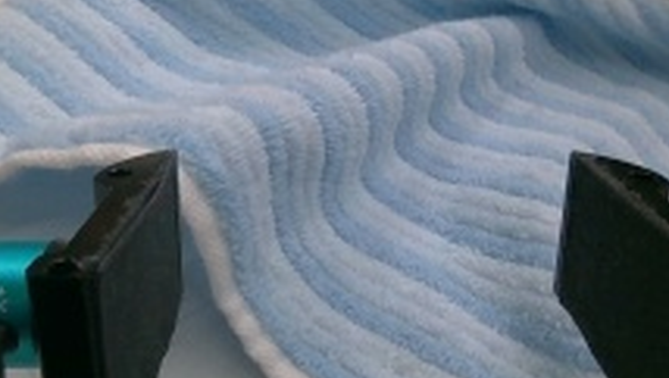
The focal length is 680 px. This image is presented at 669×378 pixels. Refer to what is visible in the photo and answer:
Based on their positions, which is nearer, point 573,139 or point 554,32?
point 573,139

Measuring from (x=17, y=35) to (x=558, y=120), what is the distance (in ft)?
0.524

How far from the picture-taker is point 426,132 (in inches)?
7.58

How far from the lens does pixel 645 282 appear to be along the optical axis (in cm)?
8.6

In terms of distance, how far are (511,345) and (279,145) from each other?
67 mm

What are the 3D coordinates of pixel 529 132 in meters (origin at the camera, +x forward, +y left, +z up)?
(0.207, -0.059, 0.017)

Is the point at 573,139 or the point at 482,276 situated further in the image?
the point at 573,139

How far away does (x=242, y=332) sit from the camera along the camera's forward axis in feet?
0.461

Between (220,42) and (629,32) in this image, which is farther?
(629,32)

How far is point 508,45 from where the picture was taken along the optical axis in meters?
0.219

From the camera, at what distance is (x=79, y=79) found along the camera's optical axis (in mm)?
180

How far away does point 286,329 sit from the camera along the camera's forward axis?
0.143 metres

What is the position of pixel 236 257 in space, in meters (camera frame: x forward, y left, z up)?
(0.140, 0.020, -0.014)

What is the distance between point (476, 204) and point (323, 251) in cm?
4.4

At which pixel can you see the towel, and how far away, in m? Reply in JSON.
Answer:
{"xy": [395, 107], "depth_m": 0.182}

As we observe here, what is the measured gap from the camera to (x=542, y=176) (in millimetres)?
187

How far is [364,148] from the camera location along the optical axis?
176mm

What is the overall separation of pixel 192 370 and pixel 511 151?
0.108 m
